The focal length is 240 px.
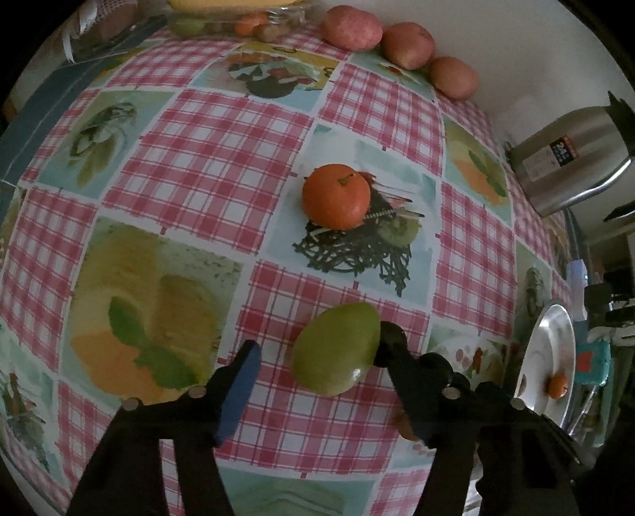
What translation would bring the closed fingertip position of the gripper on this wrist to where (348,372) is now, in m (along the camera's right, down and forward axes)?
(0.012, 0.007, -0.025)

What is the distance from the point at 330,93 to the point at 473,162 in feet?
0.56

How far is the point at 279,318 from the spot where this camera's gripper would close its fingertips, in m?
0.03

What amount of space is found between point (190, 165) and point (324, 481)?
0.23 metres

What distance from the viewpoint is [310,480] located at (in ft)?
0.39

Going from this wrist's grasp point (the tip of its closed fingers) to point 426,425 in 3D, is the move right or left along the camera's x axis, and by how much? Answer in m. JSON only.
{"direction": "right", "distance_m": 0.034}

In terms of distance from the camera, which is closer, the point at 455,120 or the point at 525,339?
the point at 525,339

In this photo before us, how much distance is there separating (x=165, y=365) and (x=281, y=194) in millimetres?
125

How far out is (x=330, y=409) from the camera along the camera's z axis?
0.434 feet

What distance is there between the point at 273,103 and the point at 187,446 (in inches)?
8.59

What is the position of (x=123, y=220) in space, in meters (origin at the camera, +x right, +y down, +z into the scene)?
(-0.127, -0.038, 0.114)

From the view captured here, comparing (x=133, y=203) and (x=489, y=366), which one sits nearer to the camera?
(x=133, y=203)

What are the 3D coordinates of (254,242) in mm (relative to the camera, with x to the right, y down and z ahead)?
(-39, -22, 137)

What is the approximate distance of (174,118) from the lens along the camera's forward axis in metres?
0.13

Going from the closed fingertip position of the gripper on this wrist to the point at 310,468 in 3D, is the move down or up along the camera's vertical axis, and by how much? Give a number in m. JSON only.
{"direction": "down", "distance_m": 0.085}

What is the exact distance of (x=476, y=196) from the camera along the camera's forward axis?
20.2cm

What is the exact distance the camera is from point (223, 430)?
0.06 m

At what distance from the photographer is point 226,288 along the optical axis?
12.9cm

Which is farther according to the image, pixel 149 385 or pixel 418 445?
pixel 418 445

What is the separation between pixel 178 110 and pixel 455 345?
288 mm

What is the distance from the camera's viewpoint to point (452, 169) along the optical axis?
7.79 inches

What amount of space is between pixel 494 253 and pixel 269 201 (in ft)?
0.69

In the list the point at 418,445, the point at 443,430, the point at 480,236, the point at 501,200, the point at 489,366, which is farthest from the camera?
the point at 501,200

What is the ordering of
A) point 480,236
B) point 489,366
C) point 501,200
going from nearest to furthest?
point 489,366 < point 480,236 < point 501,200

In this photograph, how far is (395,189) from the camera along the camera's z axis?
17.3cm

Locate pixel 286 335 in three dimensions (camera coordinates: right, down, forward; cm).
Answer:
(-2.0, 3.1, 13.4)

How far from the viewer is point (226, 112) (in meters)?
0.14
